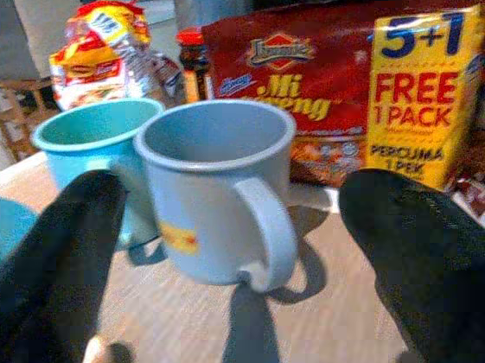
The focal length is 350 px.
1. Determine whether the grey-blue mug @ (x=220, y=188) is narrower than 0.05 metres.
No.
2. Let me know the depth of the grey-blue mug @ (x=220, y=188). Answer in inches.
That's 6.0 inches.
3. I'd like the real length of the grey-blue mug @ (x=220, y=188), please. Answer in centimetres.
Roughly 10.6 centimetres at its longest.
